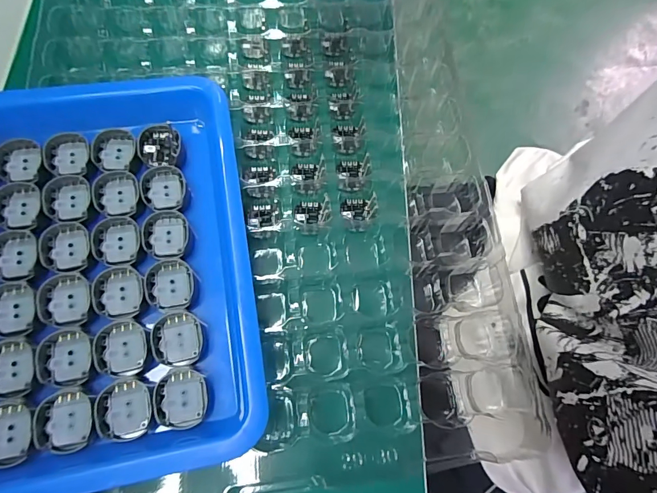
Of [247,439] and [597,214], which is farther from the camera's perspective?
[597,214]

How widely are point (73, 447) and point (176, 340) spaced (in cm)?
6.4

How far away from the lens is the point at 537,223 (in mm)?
336

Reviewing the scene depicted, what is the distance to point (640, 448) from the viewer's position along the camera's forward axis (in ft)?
0.730

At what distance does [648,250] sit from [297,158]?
9.49 inches

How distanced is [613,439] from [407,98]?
26.6cm

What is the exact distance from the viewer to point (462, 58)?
4.070ft

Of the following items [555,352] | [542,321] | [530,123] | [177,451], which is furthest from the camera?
[530,123]

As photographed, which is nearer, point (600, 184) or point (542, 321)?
point (600, 184)

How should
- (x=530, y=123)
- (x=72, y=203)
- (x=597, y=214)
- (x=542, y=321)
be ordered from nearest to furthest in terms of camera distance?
(x=72, y=203)
(x=597, y=214)
(x=542, y=321)
(x=530, y=123)

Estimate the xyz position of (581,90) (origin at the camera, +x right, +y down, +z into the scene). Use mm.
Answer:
(802, -495, 1241)

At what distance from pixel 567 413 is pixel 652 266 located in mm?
116

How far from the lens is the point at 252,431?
0.179 m

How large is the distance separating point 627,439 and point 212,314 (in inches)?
9.99

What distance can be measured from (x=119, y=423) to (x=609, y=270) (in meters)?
0.327

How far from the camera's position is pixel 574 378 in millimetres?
276

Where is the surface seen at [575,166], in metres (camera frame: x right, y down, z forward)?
(0.193, -0.062, 0.306)

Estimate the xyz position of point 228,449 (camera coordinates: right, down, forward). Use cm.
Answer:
(-4.5, 9.2, 17.5)

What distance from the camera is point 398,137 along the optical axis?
296mm

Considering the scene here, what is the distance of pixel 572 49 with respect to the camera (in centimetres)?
128.7

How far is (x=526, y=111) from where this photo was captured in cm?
119.4

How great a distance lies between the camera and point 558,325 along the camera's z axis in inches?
12.81
